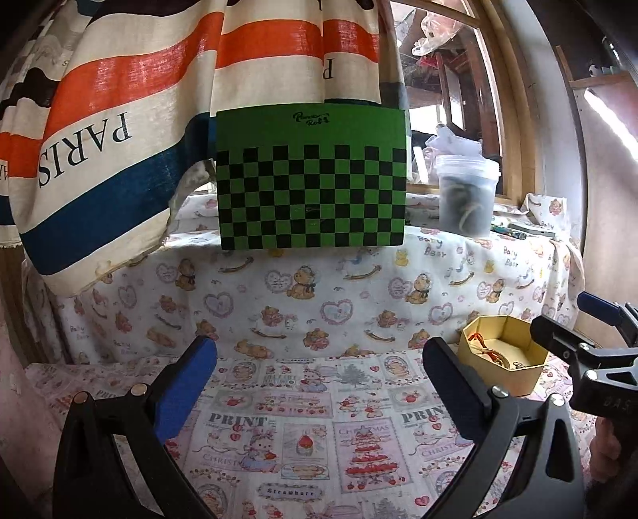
Give the depth of the point at (x=226, y=386) relative to the camera. Answer in cm. Round it. -> About 22 centimeters.
How far does the point at (x=366, y=168) lie from the point of view of this shot? Answer in cm. Round it. -> About 20 centimeters from the camera.
Identify the one closer to the camera: the point at (x=357, y=57) or the point at (x=221, y=192). -> Should be the point at (x=221, y=192).
Which is nearer in depth, the point at (x=236, y=268) or the point at (x=231, y=405)? -> The point at (x=231, y=405) is closer to the camera.
Based on this photo, what's the distance between the point at (x=226, y=386) and the point at (x=231, y=405)? Answer in cm. Round it. -> Approximately 3 centimeters.
what's the real distance the point at (x=342, y=121) to the point at (x=366, y=168)
Answer in cm. Round it. -> Around 5 centimeters, point to point.
Quick one: depth of the point at (x=342, y=121)? Answer in cm. Round it. -> The depth is 18 centimeters.
